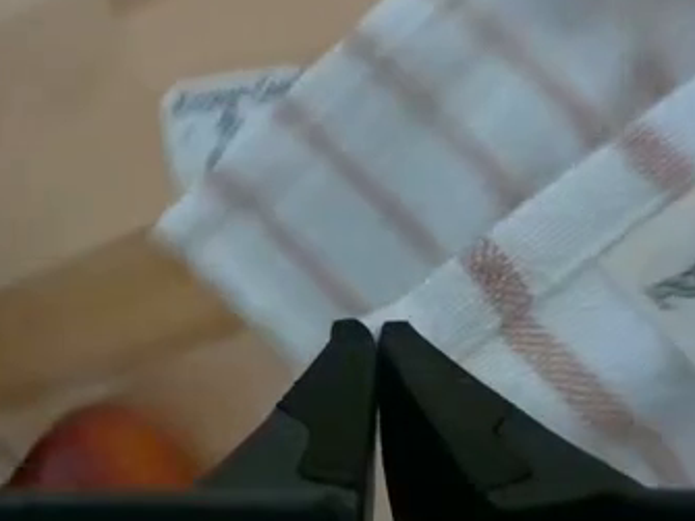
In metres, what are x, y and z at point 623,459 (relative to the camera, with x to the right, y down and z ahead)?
(0.089, 0.064, 0.224)

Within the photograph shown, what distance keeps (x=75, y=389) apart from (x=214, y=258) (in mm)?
71

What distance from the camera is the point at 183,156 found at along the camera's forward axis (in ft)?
0.765

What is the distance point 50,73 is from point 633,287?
0.215 metres

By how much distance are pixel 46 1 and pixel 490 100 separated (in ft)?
0.533

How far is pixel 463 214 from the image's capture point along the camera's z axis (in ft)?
0.738

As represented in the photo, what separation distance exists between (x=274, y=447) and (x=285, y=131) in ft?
0.576

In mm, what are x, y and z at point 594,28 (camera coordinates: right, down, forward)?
(80, -75, 218)

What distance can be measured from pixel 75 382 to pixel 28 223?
61mm

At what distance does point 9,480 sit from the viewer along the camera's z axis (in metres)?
0.221

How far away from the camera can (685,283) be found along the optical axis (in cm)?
22.0

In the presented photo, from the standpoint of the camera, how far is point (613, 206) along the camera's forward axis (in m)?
0.221

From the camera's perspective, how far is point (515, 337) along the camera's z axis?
0.225 m

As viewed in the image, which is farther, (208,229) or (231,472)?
(208,229)

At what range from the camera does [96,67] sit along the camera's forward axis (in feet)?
0.769

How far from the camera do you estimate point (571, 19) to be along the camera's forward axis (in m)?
0.219

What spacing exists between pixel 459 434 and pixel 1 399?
22.6 centimetres

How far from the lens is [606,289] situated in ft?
0.728

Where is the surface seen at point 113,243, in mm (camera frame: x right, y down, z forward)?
(-84, -6, 237)

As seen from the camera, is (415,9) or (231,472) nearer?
(231,472)

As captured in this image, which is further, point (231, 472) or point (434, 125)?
point (434, 125)
